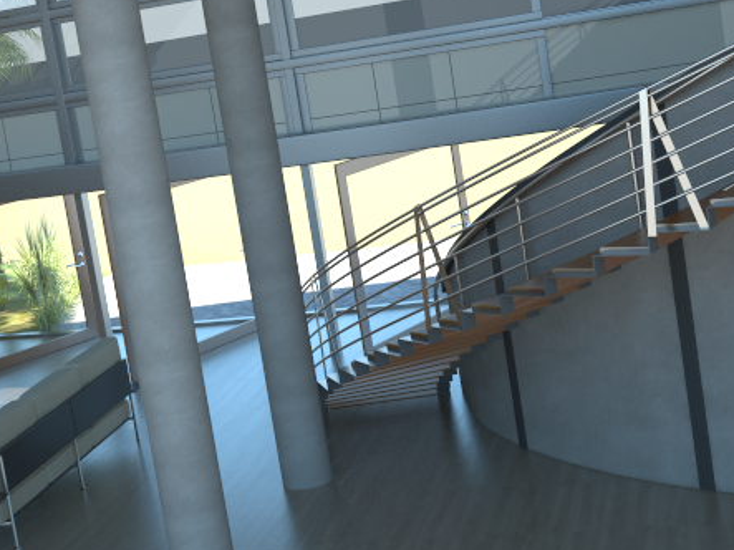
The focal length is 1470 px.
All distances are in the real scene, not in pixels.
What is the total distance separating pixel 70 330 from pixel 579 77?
6.89m

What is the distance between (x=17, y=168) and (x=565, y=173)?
7510mm

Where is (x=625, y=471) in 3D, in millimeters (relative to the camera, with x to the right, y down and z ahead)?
(1753, 1332, 10307)

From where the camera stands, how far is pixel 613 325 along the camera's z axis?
10.1 metres

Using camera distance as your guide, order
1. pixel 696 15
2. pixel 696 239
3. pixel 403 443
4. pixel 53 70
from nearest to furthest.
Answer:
pixel 696 239 < pixel 403 443 < pixel 696 15 < pixel 53 70

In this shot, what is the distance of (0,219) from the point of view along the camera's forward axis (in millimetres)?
16529

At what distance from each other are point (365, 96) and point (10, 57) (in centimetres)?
391

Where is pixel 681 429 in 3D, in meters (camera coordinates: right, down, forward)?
(2.05, 1.00, 9.88)

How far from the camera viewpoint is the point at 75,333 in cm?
1735

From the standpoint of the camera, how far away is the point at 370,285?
1447 centimetres

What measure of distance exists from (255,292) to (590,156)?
2.65 m

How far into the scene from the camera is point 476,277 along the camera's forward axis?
37.3 ft

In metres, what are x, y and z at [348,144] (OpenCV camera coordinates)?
(-0.18, -1.26, 14.22)

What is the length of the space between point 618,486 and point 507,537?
1046 mm

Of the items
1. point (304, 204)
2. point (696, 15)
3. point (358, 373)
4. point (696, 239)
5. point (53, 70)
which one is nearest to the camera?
point (696, 239)

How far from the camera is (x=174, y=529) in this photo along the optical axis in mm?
8721

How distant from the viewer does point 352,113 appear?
14.4 m

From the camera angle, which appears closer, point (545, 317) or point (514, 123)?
point (545, 317)

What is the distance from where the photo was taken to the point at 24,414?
10987mm

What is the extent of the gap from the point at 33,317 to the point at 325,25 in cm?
523

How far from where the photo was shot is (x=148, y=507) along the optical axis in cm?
1111

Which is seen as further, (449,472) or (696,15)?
(696,15)

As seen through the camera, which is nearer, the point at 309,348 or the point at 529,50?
the point at 309,348
